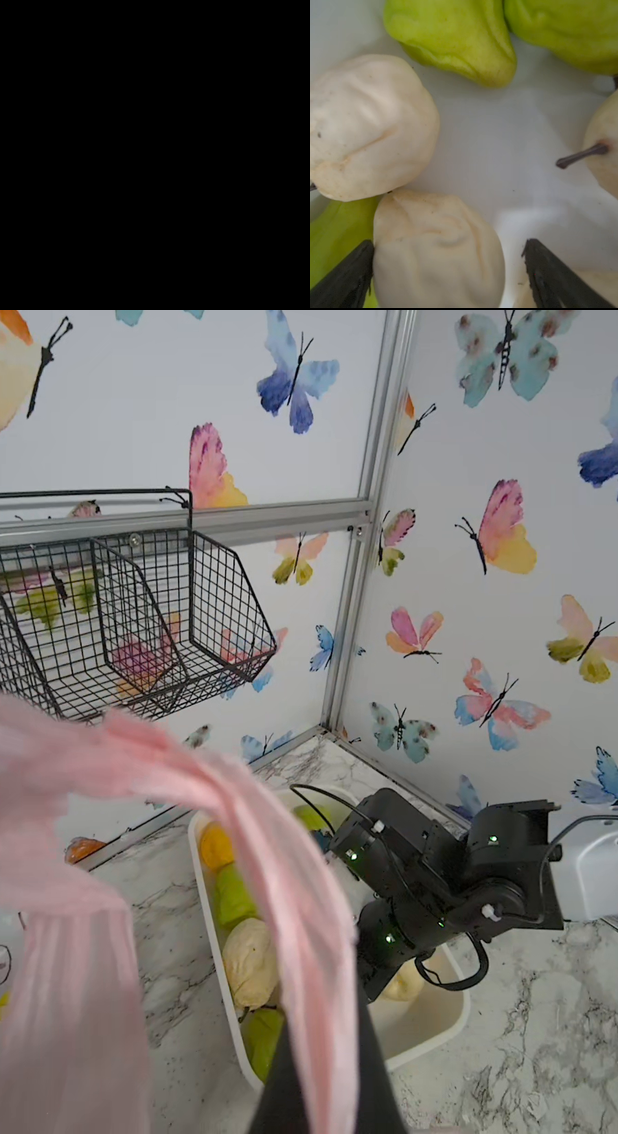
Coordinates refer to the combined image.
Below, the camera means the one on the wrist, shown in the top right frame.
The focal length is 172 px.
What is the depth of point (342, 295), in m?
0.07
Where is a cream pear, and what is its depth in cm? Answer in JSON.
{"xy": [435, 248], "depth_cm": 7.9}
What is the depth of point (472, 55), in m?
0.10
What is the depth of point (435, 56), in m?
0.10
